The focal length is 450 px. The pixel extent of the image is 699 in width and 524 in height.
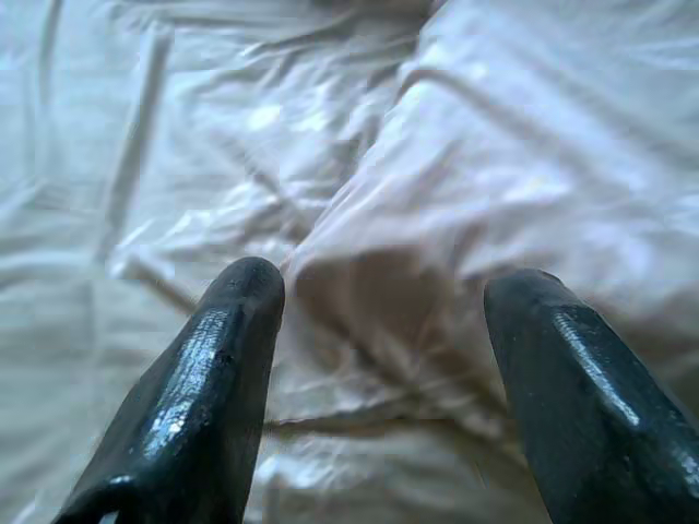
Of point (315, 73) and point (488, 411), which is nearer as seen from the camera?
point (488, 411)

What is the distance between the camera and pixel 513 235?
29.6cm

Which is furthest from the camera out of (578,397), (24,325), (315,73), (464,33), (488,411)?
(315,73)

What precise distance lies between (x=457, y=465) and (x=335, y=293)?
0.147 metres

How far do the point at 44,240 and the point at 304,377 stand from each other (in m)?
0.279

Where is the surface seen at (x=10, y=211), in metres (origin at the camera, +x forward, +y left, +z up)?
(0.420, 0.329, 0.050)

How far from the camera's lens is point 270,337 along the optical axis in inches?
3.54

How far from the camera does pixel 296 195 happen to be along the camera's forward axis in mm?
443

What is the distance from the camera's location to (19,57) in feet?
1.886

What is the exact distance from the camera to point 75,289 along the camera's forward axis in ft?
1.211

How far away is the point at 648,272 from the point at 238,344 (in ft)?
0.923

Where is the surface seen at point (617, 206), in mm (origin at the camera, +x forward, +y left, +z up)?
(302, -184, 39)

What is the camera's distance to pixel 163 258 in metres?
0.391

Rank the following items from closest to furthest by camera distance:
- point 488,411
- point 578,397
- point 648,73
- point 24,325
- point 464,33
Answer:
point 578,397 → point 488,411 → point 24,325 → point 648,73 → point 464,33

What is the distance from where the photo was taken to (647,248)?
0.277m

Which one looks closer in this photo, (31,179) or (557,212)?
(557,212)

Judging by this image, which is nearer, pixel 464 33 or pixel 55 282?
pixel 55 282

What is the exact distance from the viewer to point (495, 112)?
1.244 feet

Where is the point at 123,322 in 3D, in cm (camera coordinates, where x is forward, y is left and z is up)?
(35.2, 18.3, -4.8)

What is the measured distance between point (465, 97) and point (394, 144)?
89mm

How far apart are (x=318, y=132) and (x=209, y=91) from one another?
0.538 ft

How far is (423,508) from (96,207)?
39.5cm

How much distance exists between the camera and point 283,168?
470 millimetres
